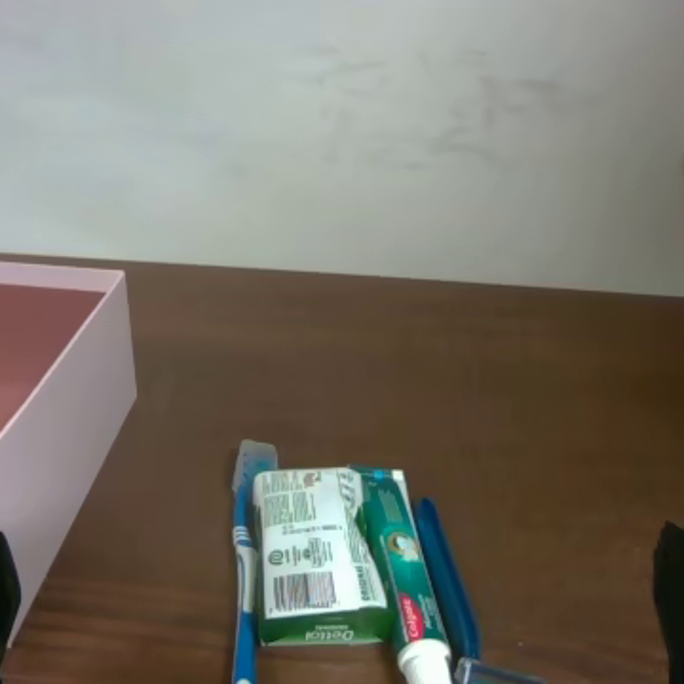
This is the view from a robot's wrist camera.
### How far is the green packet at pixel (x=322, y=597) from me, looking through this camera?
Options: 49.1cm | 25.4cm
25.4cm

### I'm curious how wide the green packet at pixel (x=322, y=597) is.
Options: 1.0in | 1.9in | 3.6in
1.9in

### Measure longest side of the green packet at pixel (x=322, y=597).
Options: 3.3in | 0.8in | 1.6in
3.3in

